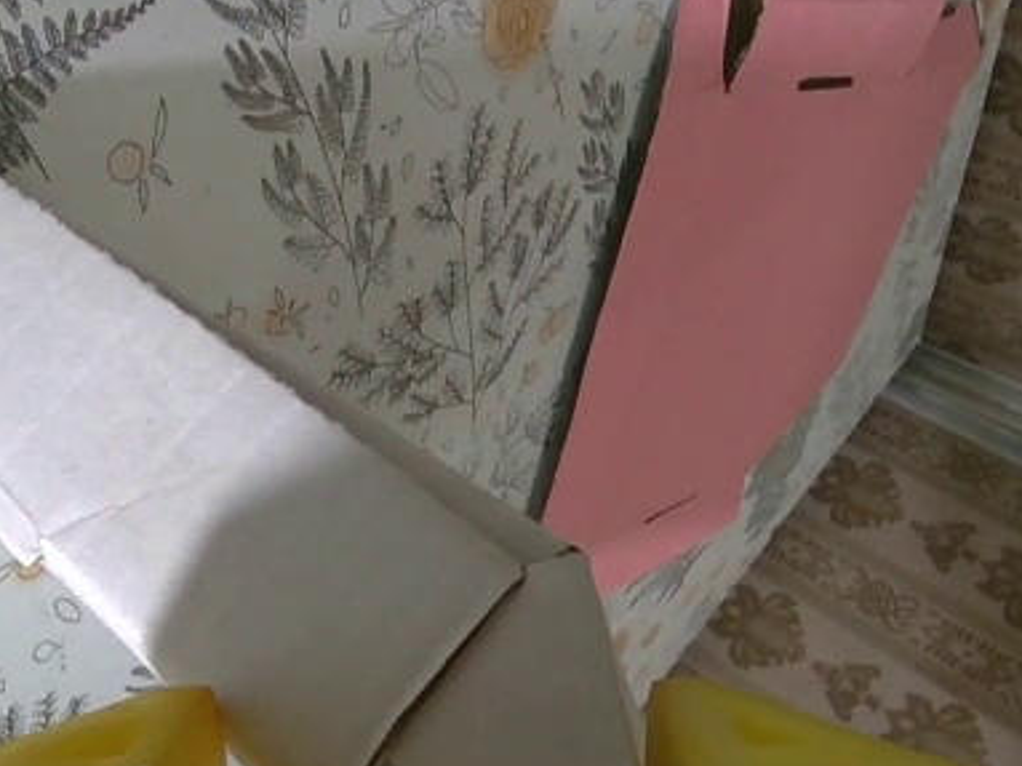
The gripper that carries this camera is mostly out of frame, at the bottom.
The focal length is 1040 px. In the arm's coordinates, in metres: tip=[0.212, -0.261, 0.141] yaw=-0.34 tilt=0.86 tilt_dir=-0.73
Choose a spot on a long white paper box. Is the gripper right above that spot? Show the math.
Long white paper box: at (398, 641)
Spot straight below the gripper: (432, 731)
Error right in the picture ~ 0.001 m
Error up in the picture ~ 0.010 m
Picture right, in the arm's axes = (cos(yaw), sin(yaw)) = (cos(-0.34), sin(-0.34)) = (0.943, -0.333)
Picture up, in the arm's axes = (-sin(yaw), cos(yaw)) = (0.333, 0.943)
Move = error right * picture right + error up * picture up = 0.001 * (0.943, -0.333) + 0.010 * (0.333, 0.943) = (0.004, 0.009) m
Target = tip + move = (0.212, -0.261) + (0.004, 0.009) = (0.216, -0.252) m
Length of the move = sqrt(0.004**2 + 0.009**2) = 0.010 m
Lined up (within 0.02 m)? 0.010 < 0.02, so yes
